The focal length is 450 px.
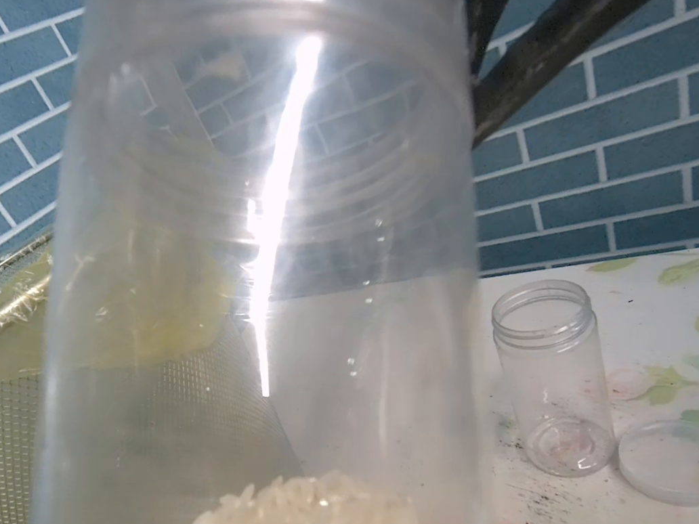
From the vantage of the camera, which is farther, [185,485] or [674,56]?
[674,56]

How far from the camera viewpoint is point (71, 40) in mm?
555

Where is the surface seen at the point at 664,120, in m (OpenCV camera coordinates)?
(0.280, -0.116, 0.522)

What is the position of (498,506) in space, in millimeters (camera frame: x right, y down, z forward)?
(103, 164, 335)

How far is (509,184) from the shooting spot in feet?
1.939

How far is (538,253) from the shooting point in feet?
2.036

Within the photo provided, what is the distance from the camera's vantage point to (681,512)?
304 millimetres

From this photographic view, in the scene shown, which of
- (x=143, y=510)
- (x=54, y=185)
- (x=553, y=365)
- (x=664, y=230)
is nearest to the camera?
(x=143, y=510)

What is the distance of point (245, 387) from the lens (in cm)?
5.6

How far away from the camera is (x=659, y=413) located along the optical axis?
0.367m

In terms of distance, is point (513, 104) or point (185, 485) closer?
point (185, 485)

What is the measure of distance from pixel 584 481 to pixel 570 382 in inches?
3.04

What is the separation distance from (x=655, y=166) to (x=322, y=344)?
571 mm

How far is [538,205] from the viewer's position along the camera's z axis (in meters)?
0.593

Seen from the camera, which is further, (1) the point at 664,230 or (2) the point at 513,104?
(1) the point at 664,230

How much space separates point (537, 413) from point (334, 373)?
303 millimetres

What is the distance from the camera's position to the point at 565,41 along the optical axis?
3.87 inches

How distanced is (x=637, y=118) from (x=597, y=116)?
0.102 ft

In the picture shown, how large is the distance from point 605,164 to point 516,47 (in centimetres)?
50.4

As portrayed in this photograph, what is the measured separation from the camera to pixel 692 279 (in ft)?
1.555

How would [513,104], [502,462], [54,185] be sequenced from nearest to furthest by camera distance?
[513,104], [502,462], [54,185]

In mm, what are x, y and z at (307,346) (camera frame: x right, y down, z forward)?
(-6, 11, 61)

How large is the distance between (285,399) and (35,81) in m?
0.616
